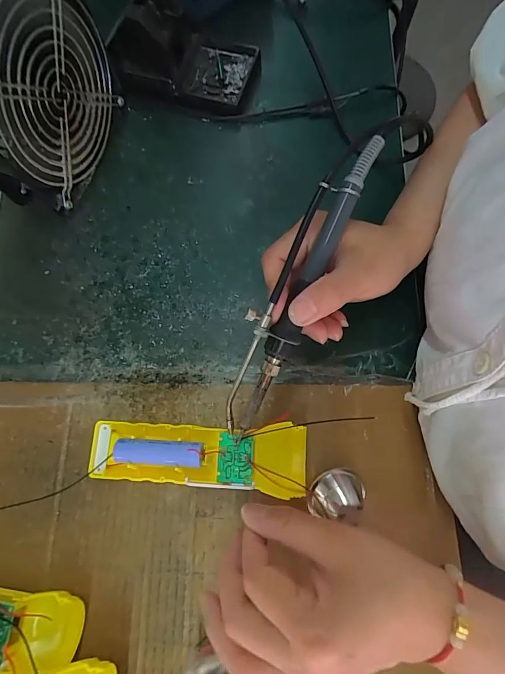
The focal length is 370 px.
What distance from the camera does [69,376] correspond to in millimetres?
308

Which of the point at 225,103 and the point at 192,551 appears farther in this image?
the point at 225,103

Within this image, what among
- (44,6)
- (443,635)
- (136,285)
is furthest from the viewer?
(136,285)

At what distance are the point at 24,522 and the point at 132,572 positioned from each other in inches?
3.51

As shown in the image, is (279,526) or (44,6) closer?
(279,526)

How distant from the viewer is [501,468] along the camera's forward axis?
19.9 cm

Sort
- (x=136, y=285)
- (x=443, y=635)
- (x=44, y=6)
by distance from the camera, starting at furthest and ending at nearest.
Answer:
(x=136, y=285)
(x=44, y=6)
(x=443, y=635)

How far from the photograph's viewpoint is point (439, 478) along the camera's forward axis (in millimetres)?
265

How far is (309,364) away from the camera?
312 millimetres

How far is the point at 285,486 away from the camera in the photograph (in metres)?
0.255

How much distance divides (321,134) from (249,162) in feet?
0.244

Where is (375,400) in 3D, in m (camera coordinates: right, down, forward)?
(0.098, 0.051, 0.295)

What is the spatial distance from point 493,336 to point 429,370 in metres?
0.063

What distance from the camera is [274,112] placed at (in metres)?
0.362

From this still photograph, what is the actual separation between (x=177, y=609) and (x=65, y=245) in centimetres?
30.9

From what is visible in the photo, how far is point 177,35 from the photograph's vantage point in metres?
0.327

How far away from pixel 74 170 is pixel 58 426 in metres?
0.215

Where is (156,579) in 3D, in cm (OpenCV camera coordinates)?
(-7.1, 17.8, 26.9)

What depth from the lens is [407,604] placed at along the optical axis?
17.8cm

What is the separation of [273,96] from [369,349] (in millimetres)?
271

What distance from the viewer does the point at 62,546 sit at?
273 mm

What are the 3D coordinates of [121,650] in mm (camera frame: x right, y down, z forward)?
(-92, 220, 257)

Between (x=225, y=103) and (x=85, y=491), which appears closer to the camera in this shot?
(x=85, y=491)
